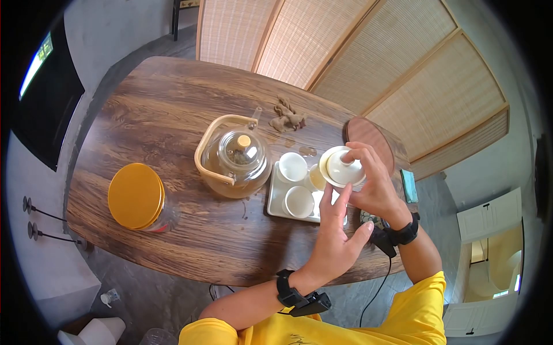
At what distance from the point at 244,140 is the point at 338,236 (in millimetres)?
199

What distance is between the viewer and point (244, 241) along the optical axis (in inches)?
13.46

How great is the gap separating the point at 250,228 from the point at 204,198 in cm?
11.3

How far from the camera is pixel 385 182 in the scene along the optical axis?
10.11 inches

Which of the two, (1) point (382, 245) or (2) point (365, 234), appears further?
(1) point (382, 245)

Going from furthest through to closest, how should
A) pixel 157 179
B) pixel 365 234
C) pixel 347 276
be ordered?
pixel 347 276 → pixel 365 234 → pixel 157 179

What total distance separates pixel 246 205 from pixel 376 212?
255 mm

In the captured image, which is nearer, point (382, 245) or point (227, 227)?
point (382, 245)

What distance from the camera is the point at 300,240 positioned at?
0.382 meters

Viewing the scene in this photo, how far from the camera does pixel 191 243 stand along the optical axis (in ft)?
0.992

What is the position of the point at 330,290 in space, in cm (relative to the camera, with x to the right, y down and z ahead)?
(39.5, 84.0, 109.6)

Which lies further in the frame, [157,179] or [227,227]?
[227,227]

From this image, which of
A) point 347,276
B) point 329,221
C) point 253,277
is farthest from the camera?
point 347,276

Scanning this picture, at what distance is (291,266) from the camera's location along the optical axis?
1.169 feet

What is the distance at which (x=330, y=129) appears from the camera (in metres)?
0.536

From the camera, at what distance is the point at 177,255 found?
0.929 ft

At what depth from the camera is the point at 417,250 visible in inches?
9.22

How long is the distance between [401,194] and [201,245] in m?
0.686

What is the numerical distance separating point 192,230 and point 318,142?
1.308ft

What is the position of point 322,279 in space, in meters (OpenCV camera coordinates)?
(0.064, 0.145, 0.219)

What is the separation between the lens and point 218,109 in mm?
419

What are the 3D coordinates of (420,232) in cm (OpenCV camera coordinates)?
(26.6, 10.1, 23.9)

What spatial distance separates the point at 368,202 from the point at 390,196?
4.3 centimetres
